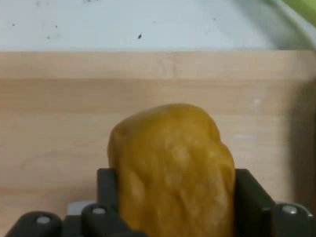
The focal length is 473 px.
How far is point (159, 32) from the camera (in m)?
0.332
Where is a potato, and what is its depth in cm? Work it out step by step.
Pixel: (172, 178)
Edges: (119, 196), (234, 181)
Size in the image = sqrt((234 - 119)^2 + (196 - 181)^2) = 116 px
True size ≈ 4.1 cm
Depth = focal length * true size / size in the image = 473 * 4.1 / 116 = 16.7 cm
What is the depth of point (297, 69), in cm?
29.9
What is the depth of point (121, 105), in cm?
30.1
